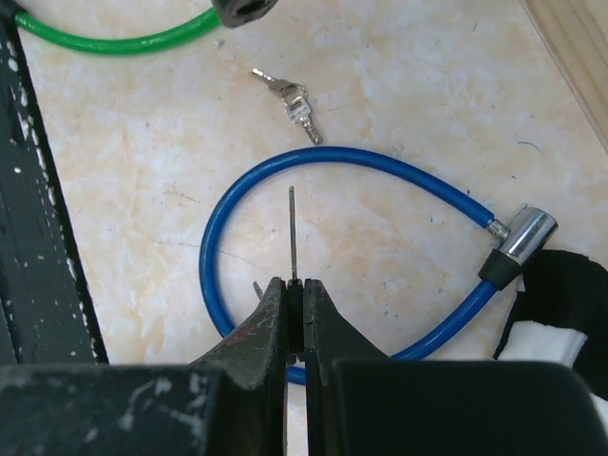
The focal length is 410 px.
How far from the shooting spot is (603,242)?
0.954ft

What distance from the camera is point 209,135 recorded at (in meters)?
0.334

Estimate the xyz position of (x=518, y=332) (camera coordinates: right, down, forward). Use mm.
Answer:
(145, 70, 272)

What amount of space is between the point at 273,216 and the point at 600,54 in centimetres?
25.0

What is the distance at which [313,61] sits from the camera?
0.331 m

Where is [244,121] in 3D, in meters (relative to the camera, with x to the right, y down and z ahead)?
(-0.048, -0.086, 0.332)

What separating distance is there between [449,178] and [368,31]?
5.32 inches

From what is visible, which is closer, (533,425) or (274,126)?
(533,425)

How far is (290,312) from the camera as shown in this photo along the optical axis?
0.356 feet

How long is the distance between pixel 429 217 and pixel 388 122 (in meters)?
0.081

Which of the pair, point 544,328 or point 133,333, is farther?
point 133,333

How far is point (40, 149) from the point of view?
349mm

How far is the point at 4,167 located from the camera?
0.349 meters

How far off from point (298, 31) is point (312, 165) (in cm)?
11.3

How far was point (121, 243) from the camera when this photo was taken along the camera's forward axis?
332mm

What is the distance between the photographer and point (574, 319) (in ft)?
0.872

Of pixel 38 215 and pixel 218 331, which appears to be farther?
pixel 38 215

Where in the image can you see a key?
(293, 233)
